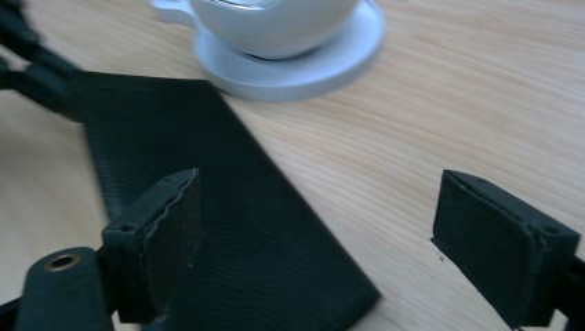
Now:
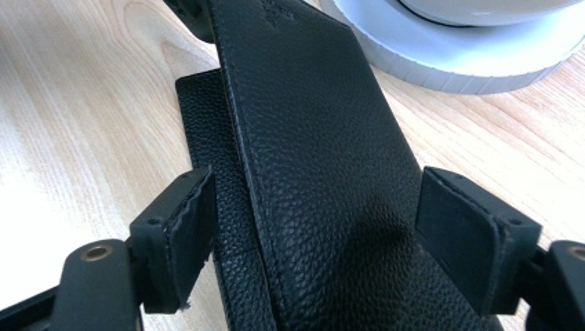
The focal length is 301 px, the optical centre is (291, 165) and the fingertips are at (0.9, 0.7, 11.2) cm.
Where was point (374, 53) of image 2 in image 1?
[237, 90]
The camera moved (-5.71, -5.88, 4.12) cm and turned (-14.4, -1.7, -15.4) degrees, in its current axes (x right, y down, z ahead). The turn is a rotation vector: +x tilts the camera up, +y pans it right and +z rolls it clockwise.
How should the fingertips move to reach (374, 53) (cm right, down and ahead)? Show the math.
Same point in image 1: (237, 90)
Lens distortion: small
With the camera's turn undone = (237, 90) rotated by (14.4, 1.7, 15.4) degrees = (276, -9)
Disparity in x = 276 - 374 = -98 px
Pixels from centre = 276 - 291 = -15 px
Depth = (focal length × move right - pixels from centre × move ahead) / disparity = (301 × (-5.71) - (-15) × 4.12) / (-98) = (-1718.71 - (-61.8)) / (-98) = -1656.91 / (-98) = 16.9 cm
Right of the camera = (x - centre x) × depth / focal length = (374 - 291) × 16.9 / 301 = 4.7 cm
Down from the camera = (y - centre y) × depth / focal length = (53 - 165) × 16.9 / 301 = -6.3 cm
From the fingertips = (right, down, depth) - fingertips = (4.7, -6.3, 16.9) - (0.9, 0.7, 11.2) = (3.8, -7.0, 5.7) cm
Between the fingers? no
